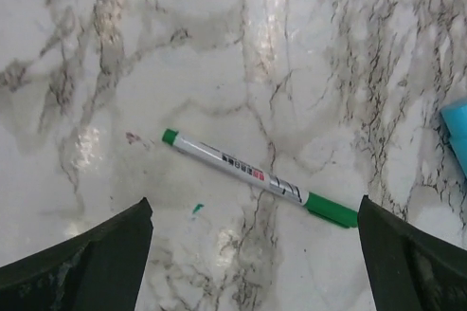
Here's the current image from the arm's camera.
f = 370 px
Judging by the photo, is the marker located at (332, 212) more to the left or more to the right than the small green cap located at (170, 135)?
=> Right.
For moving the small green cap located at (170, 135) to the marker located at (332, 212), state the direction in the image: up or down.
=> Down.
